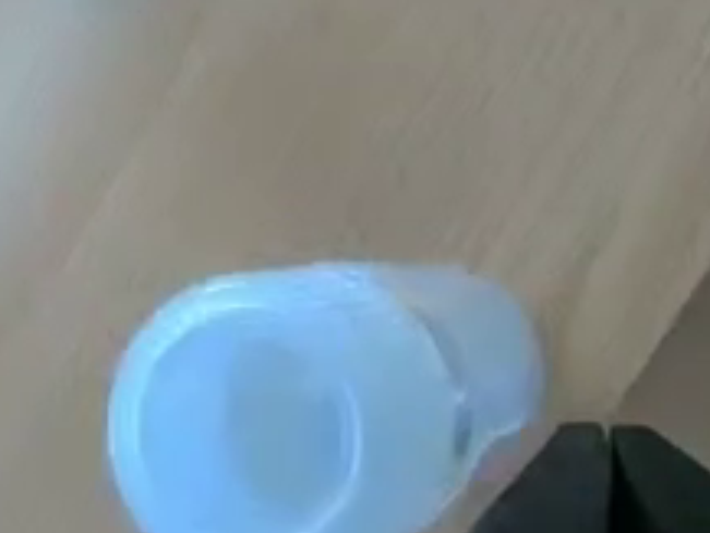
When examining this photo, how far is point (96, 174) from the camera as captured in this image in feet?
0.59

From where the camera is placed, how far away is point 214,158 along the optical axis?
17.1cm

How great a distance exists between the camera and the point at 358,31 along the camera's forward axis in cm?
16.2

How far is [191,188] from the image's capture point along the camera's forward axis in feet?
0.56

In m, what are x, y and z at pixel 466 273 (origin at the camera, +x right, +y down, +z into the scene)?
(0.017, 0.001, 0.155)

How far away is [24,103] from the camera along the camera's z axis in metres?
0.18

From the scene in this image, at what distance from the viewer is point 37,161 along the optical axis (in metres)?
0.18

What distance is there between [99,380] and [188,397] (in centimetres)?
7.1

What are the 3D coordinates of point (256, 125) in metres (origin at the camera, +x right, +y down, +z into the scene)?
(-0.014, -0.022, 0.168)

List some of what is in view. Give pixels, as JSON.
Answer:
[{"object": "whitish bottle", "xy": [485, 390]}]

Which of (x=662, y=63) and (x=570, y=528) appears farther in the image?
(x=662, y=63)

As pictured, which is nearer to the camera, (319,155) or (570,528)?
(570,528)

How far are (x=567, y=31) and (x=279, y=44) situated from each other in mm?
45

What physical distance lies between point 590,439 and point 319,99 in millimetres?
82

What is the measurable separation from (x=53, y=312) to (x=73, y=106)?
0.110 ft

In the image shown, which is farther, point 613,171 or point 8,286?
point 8,286

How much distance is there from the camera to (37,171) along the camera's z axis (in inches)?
7.19

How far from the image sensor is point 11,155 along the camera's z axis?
0.606 ft
